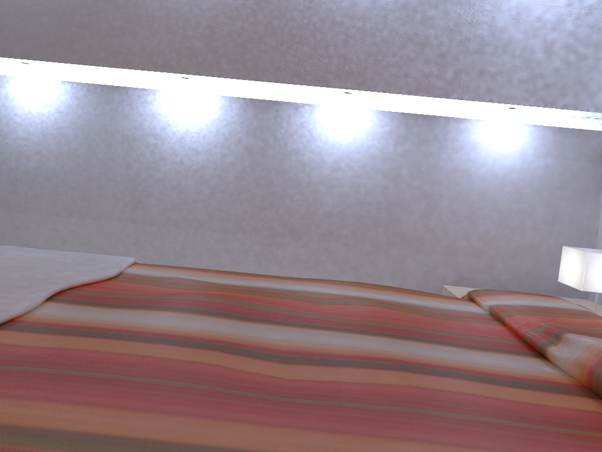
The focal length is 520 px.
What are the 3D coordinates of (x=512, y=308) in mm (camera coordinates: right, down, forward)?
(655, 255, 1610)

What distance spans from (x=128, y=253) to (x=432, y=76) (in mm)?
2089

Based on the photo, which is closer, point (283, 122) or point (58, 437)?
point (58, 437)

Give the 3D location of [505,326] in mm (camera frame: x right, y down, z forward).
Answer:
(595, 292, 1520)

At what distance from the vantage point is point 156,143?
3183 mm

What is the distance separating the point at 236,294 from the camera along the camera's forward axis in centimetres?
152

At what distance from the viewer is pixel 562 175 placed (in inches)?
123

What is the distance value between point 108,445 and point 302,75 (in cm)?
253

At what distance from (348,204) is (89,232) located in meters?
1.61

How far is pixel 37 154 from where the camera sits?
321 centimetres

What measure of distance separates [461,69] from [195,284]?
2.04 m

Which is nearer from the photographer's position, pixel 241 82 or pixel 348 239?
pixel 241 82

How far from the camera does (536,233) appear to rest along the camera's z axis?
3156 millimetres

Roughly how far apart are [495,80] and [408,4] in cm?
63

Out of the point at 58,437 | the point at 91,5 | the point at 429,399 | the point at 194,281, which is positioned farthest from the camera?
the point at 91,5

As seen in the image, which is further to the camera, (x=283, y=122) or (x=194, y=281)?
(x=283, y=122)

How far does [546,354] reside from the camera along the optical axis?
1222mm

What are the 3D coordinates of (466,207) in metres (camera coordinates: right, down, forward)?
(1.00, -0.11, 3.15)

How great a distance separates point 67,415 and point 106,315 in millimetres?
513

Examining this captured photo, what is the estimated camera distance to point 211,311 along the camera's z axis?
1.30m

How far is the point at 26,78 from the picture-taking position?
125 inches

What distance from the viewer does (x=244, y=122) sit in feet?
10.3

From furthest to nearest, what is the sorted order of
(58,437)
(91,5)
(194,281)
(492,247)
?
1. (492,247)
2. (91,5)
3. (194,281)
4. (58,437)
